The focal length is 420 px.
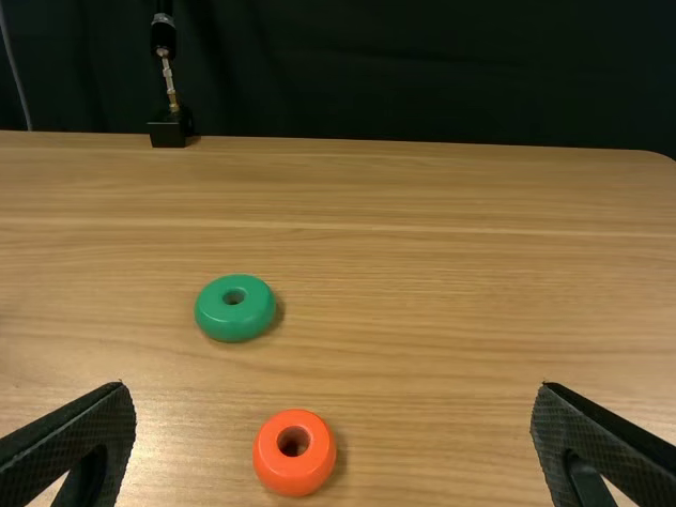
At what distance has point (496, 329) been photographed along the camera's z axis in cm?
31.0

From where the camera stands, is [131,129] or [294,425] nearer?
[294,425]

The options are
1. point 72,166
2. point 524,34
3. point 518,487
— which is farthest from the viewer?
point 524,34

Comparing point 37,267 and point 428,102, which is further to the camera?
point 428,102

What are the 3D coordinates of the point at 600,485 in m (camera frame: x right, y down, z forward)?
(0.051, 0.045, 0.080)

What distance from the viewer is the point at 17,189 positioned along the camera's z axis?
0.459 meters

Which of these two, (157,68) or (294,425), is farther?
(157,68)

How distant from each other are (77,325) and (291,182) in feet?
0.894

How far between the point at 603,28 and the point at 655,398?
55.6cm

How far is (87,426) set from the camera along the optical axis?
77 millimetres

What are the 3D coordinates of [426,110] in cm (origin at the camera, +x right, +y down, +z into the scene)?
(14.3, -23.2, 67.5)

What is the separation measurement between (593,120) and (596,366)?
52.4 centimetres

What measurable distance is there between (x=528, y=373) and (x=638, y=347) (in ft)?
0.304

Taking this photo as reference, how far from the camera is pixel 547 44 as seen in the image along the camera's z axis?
60.8cm

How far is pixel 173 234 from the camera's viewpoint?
1.303 feet

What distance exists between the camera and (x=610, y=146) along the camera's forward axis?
2.225ft

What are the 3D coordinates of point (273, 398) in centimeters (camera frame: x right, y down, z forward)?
(-4.0, 9.1, 25.8)

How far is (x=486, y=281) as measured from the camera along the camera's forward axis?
35.5 centimetres

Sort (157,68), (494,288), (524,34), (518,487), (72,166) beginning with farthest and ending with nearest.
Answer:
(157,68) → (524,34) → (72,166) → (494,288) → (518,487)

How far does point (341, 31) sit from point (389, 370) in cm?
54.0

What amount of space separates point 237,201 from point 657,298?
1.309 ft

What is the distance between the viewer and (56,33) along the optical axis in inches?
25.42

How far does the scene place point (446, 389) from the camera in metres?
0.267
